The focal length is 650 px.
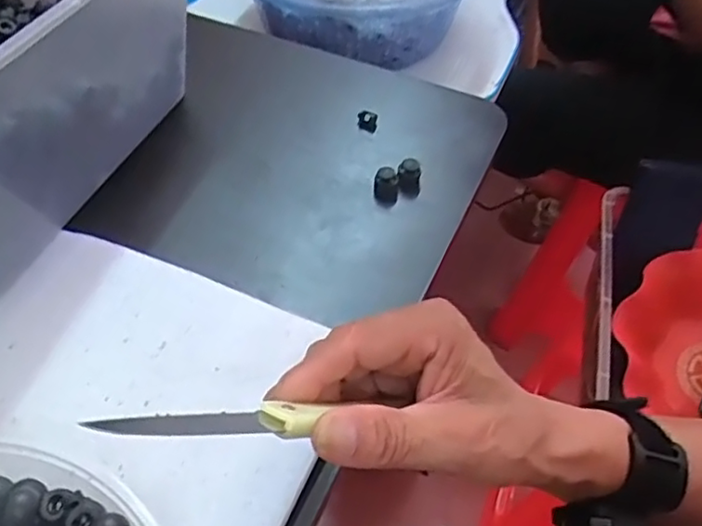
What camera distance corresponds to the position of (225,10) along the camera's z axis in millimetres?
757

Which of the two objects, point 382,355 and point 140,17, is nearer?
point 382,355

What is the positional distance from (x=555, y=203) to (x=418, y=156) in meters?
0.732

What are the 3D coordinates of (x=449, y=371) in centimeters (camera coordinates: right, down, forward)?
(4.1, 4.6, 27.4)

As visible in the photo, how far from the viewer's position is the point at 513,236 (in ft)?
4.018

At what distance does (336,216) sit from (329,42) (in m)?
0.276

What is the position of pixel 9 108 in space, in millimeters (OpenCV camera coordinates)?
(-178, -81, 337)

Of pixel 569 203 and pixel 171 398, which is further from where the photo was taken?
pixel 569 203

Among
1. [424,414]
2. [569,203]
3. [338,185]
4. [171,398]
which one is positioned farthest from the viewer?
[569,203]

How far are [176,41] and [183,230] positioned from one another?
0.143 metres

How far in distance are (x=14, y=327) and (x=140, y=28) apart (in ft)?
0.668

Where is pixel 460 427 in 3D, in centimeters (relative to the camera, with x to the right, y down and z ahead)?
(4.4, 6.6, 26.0)

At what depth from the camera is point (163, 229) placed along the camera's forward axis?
45.4 cm

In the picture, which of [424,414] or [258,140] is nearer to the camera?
[424,414]

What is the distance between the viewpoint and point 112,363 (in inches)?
14.24

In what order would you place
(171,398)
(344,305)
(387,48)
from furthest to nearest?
(387,48) > (344,305) > (171,398)

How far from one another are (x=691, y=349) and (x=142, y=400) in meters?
0.595

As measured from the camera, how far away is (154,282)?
387 mm

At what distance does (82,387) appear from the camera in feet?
1.163

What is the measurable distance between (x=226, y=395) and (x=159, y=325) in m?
0.058

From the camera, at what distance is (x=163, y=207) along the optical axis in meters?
0.471

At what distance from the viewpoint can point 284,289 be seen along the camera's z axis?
41.5cm

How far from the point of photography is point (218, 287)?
0.384 m
